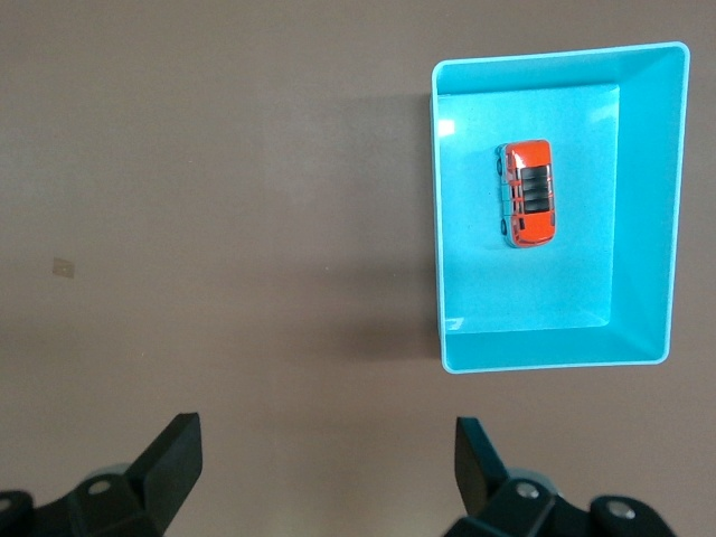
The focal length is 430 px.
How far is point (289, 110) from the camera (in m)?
0.520
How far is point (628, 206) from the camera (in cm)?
49.3
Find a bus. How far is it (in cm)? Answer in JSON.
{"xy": [528, 194], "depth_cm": 47.5}
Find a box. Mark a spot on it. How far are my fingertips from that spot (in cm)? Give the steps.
Where the fingertips would meet: pixel (332, 427), depth ≈ 16.4 cm
Box: pixel (638, 201), depth ≈ 47.3 cm
Ahead = object depth − fingertip depth = 47.3 − 16.4 = 30.9 cm
Right of the fingertips ≈ 31.7 cm
Down from the fingertips ≈ -13.5 cm
Total distance = √(ahead² + right² + down²) = √(30.9² + 31.7² + (-13.5)²) = 46.3 cm
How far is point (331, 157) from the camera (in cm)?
52.8
